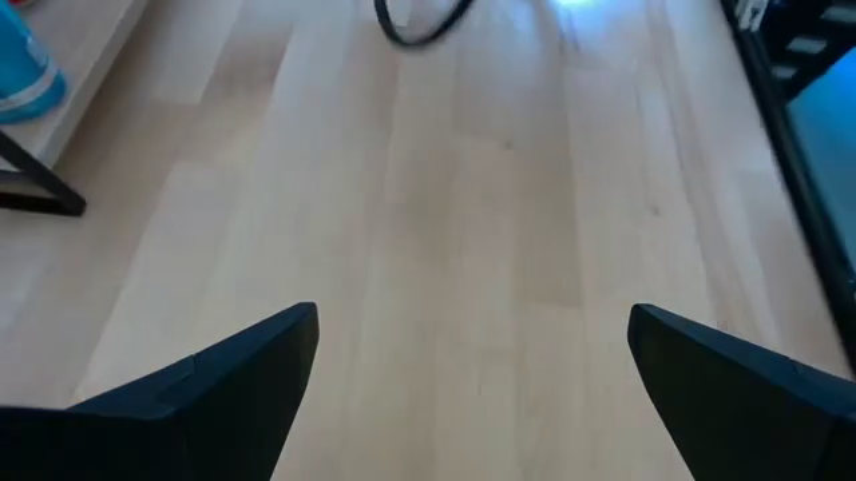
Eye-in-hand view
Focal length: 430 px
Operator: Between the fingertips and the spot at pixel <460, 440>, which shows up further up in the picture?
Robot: the fingertips
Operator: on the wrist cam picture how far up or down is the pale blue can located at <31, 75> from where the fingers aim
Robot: up: 6.2 cm
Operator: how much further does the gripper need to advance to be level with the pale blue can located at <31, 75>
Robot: 14.4 cm
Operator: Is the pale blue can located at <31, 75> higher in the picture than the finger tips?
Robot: yes
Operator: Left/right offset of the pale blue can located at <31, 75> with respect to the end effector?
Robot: left: 22.0 cm
